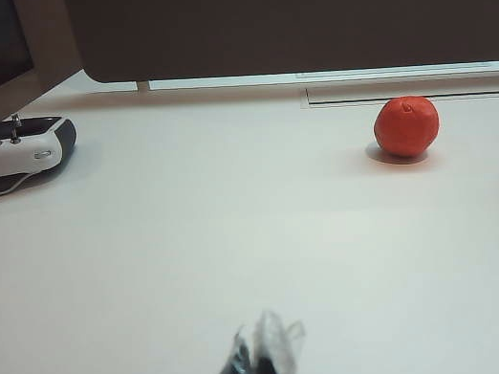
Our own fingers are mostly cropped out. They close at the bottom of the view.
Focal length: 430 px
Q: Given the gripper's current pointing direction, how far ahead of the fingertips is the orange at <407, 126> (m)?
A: 0.406 metres
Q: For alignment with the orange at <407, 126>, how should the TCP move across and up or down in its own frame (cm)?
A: right 13.6 centimetres / down 9.8 centimetres
